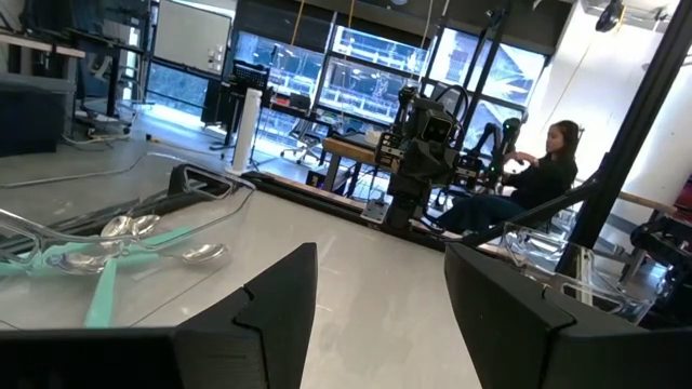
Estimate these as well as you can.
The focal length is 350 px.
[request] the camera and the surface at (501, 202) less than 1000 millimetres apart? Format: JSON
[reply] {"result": false}
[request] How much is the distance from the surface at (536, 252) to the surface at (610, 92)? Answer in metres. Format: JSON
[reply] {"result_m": 4.566}
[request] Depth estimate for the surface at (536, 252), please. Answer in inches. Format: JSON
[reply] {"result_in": 30.2}
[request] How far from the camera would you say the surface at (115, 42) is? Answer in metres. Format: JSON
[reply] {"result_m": 3.409}
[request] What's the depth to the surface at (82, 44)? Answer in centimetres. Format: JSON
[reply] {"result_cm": 310.9}
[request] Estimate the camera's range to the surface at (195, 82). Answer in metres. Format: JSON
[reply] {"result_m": 4.712}
